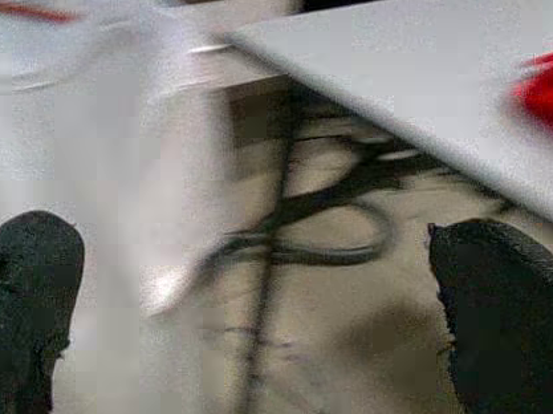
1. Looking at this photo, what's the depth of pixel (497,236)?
It's roughly 87 millimetres from the lens.
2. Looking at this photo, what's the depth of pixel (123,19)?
It's roughly 379 millimetres from the lens.
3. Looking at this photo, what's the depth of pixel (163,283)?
It's roughly 469 millimetres from the lens.
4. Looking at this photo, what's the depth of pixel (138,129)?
It's roughly 419 millimetres from the lens.
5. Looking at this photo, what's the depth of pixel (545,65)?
It's roughly 457 millimetres from the lens.
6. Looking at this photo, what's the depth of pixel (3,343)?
It's roughly 65 millimetres from the lens.
